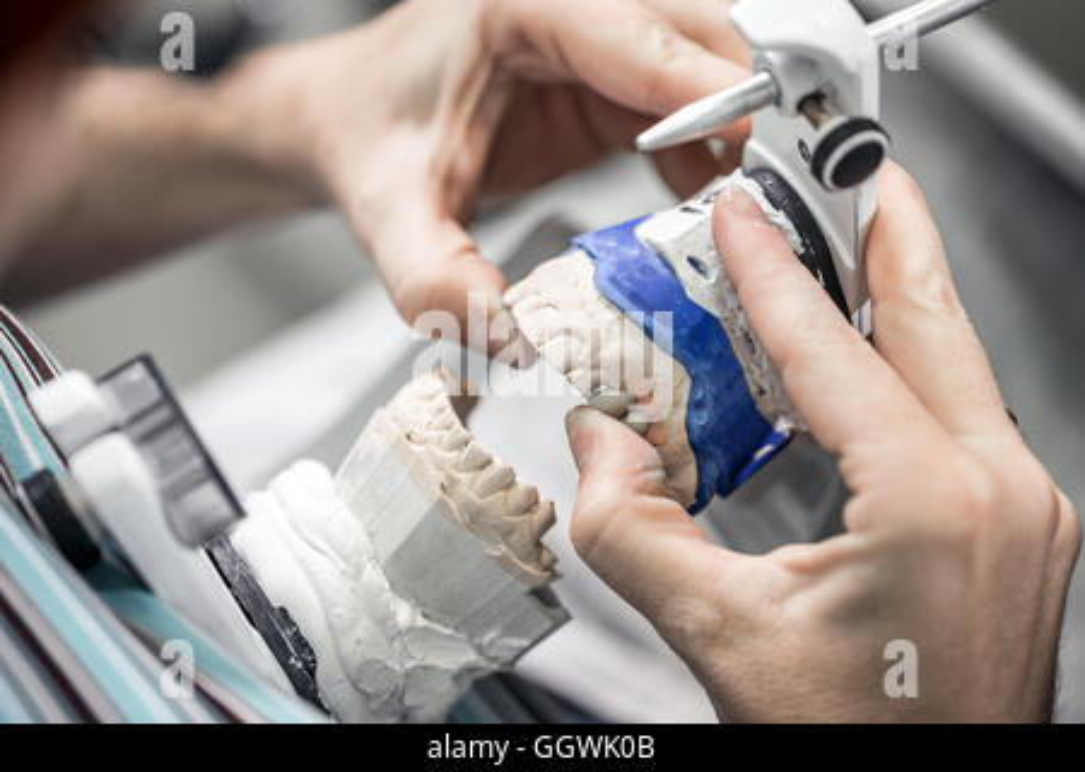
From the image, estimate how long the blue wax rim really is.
6.3 centimeters
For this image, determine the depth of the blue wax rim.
34.8 centimeters
